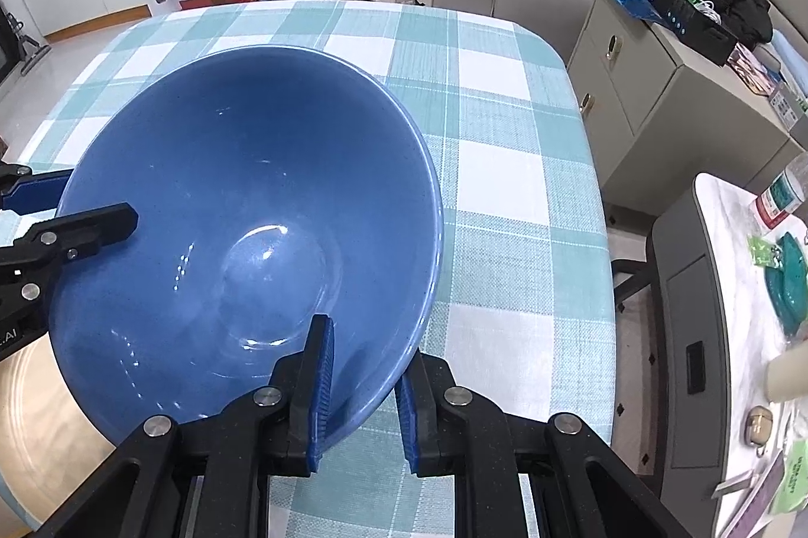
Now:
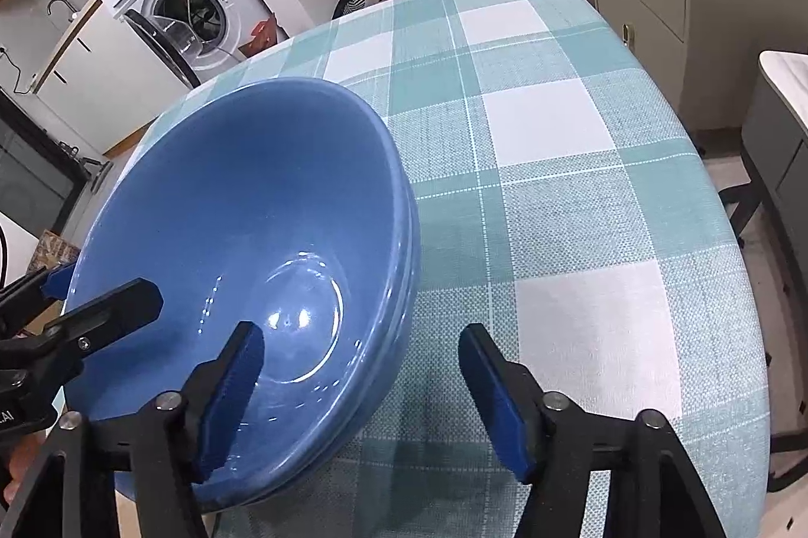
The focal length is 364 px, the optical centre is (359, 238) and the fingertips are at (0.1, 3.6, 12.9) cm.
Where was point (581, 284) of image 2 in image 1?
[495, 318]
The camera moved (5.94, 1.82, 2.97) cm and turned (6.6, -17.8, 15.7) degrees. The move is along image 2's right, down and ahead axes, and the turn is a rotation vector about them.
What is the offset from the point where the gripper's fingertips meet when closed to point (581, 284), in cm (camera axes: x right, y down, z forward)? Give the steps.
Same point in image 1: (495, 318)
Lens distortion: too large to triangulate
Depth ≈ 13.9 cm
Right of the camera ≈ 9.9 cm
Down from the camera ≈ 2.0 cm
Offset = (right, down, depth) - fingertips = (9.9, 2.0, 13.9) - (0.1, 3.6, 12.9) = (9.8, -1.6, 1.0) cm
Between the fingers? no
